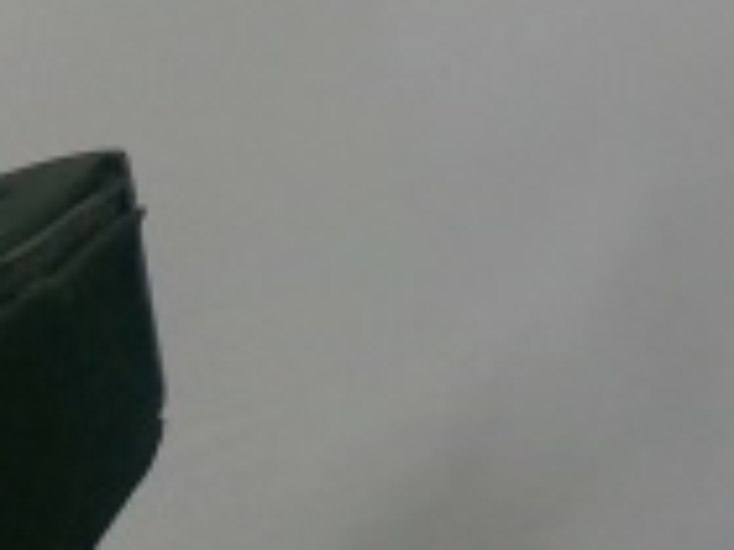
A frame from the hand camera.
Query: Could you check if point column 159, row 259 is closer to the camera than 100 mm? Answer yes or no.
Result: no
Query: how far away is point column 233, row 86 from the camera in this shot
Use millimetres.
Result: 190 mm
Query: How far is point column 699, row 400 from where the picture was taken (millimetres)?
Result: 163 mm
